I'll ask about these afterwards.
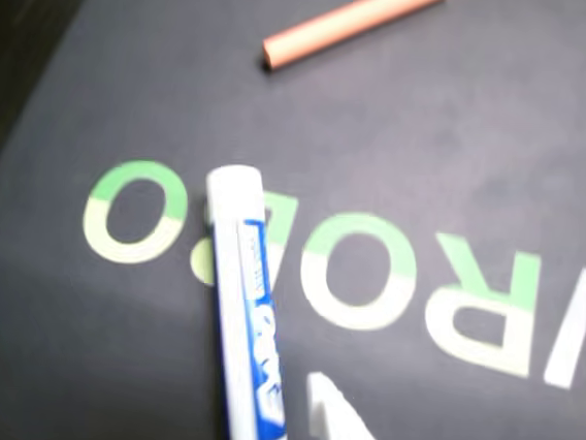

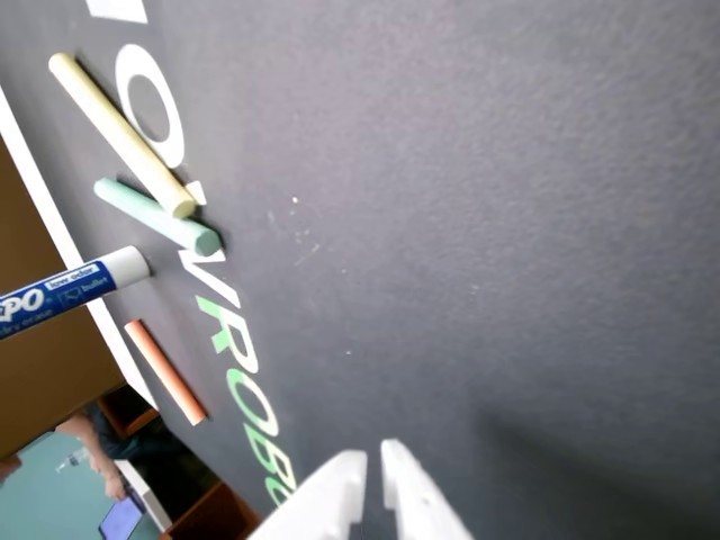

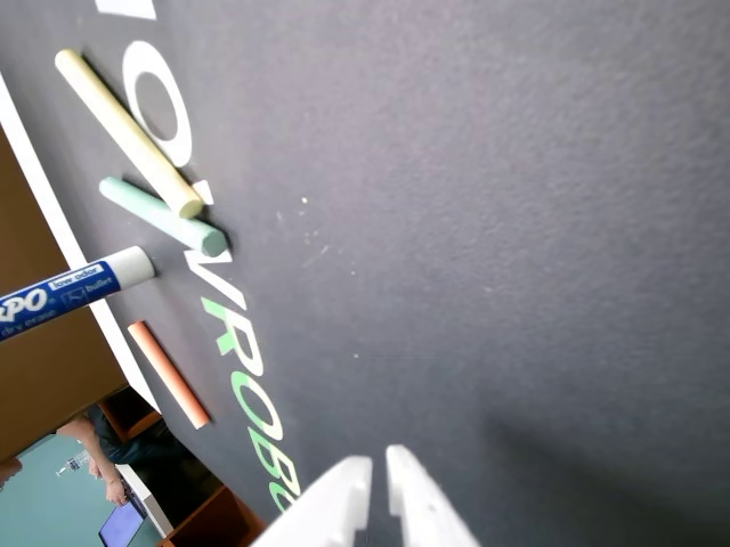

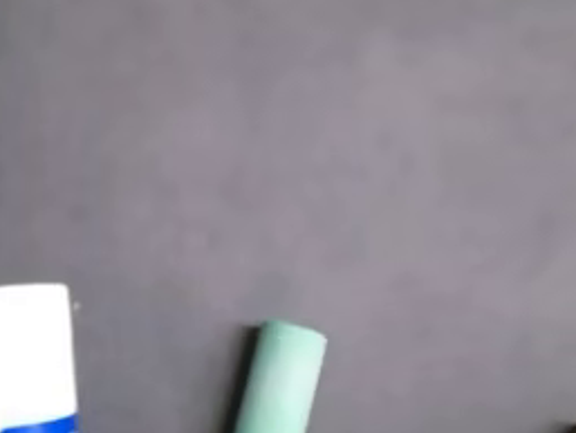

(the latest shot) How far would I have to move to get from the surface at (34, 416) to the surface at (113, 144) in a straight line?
About 0.044 metres.

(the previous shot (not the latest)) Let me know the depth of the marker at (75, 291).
About 0.182 metres.

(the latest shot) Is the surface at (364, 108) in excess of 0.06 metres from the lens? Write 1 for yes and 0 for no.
1

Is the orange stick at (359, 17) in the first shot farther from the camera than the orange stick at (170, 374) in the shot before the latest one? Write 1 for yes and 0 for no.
0

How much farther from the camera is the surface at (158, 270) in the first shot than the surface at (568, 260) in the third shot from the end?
0.063 metres.

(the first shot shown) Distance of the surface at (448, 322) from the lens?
About 0.118 metres.

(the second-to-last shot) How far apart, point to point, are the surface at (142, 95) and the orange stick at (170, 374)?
About 0.185 metres.

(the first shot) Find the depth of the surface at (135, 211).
About 0.133 metres.

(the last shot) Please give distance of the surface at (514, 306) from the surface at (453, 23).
About 0.049 metres.

